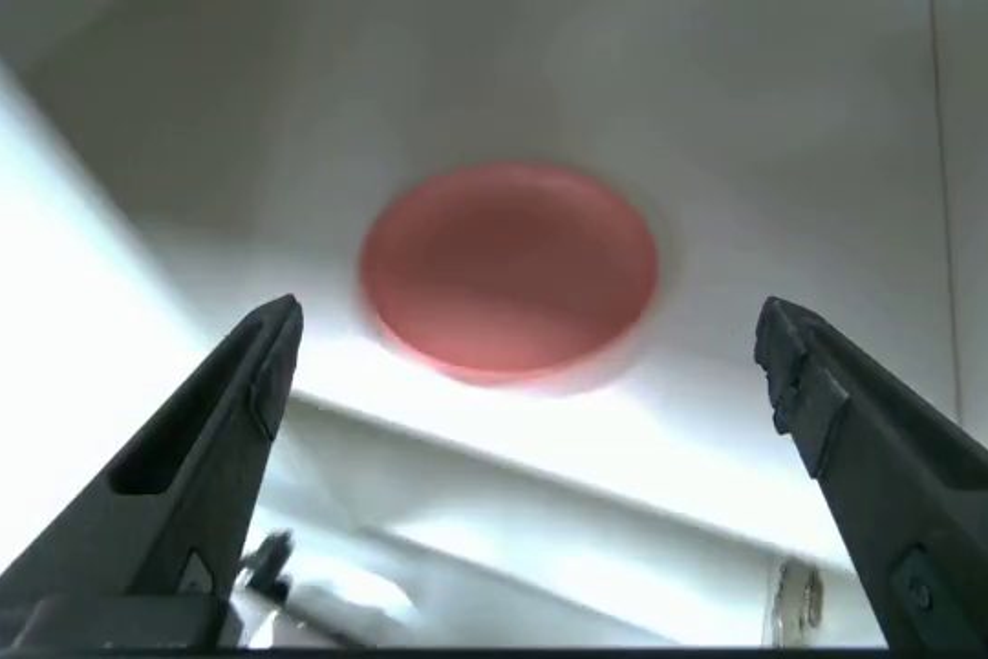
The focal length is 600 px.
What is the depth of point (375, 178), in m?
0.39
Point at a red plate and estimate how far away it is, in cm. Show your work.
Position in the image: (507, 262)
Endpoints: (365, 287), (656, 255)
Size in pixels = sqrt((656 - 365)^2 + (287 - 255)^2) = 293 px
True size: about 16.1 cm
Distance from the camera = focal length * true size / size in pixels = 600 * 16.1 / 293 = 33.0 cm
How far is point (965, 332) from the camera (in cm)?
30.0
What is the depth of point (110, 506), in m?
0.07
